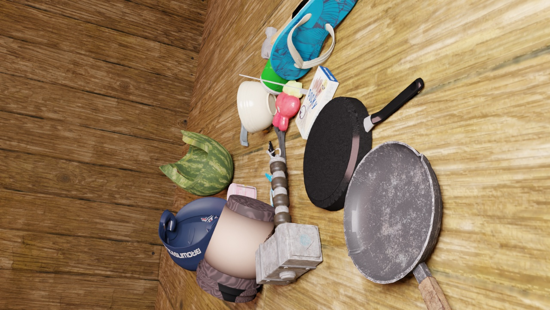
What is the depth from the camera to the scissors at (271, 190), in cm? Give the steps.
Edge pixels: (266, 173), (273, 205)
Real size across the line of sight ≈ 8.6 cm
Size in pixels = √((273 − 266)² + (205 − 173)²) = 33 px
Focal length ≈ 390 px
Distance from the camera = focal length × real size / size in pixels = 390 × 8.6 / 33 = 101.6 cm
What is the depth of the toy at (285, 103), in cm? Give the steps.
Edge pixels: (293, 80), (283, 131)
Real size across the line of sight ≈ 13.5 cm
Size in pixels = √((293 − 283)² + (131 − 80)²) = 52 px
Distance from the camera = focal length × real size / size in pixels = 390 × 13.5 / 52 = 101.2 cm
